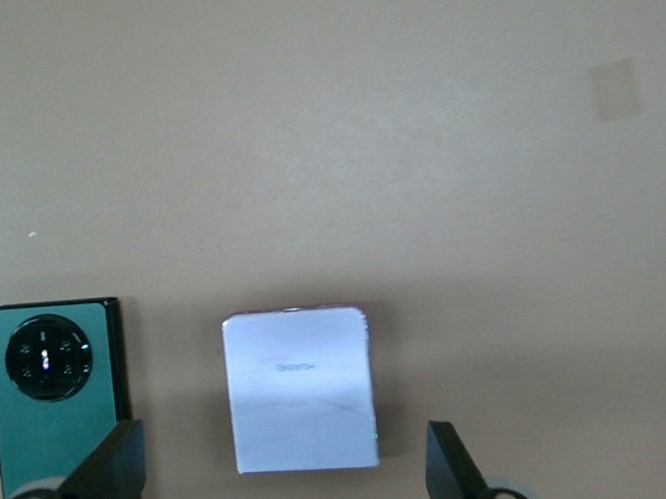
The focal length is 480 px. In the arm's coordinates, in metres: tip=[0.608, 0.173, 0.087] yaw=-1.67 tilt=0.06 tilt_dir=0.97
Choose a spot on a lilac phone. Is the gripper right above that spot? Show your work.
Lilac phone: pixel (301, 389)
Going straight down, the gripper lands at: (304, 362)
Error right in the image ~ -0.002 m
Error up in the image ~ -0.014 m
Image right, in the arm's axes = (cos(yaw), sin(yaw)) = (cos(-1.67), sin(-1.67)) = (-0.099, -0.995)
Image up, in the arm's axes = (-sin(yaw), cos(yaw)) = (0.995, -0.099)
Move = error right * image right + error up * image up = -0.002 * (-0.099, -0.995) + (-0.014) * (0.995, -0.099) = (-0.014, 0.003) m
Target = tip + move = (0.608, 0.173) + (-0.014, 0.003) = (0.594, 0.176) m
Length of the move = sqrt((-0.014)**2 + 0.003**2) = 0.014 m
Lined up (within 0.02 m)? 0.014 < 0.02, so yes
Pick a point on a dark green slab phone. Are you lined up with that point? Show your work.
Dark green slab phone: pixel (53, 401)
Going straight down, the gripper lands at: (304, 362)
Error right in the image ~ -0.136 m
Error up in the image ~ -0.022 m
Image right, in the arm's axes = (cos(yaw), sin(yaw)) = (cos(-1.67), sin(-1.67)) = (-0.099, -0.995)
Image up, in the arm's axes = (-sin(yaw), cos(yaw)) = (0.995, -0.099)
Move = error right * image right + error up * image up = -0.136 * (-0.099, -0.995) + (-0.022) * (0.995, -0.099) = (-0.008, 0.137) m
Target = tip + move = (0.608, 0.173) + (-0.008, 0.137) = (0.600, 0.310) m
Length of the move = sqrt((-0.008)**2 + 0.137**2) = 0.137 m
Lined up (within 0.02 m)? 0.137 >= 0.02, so no
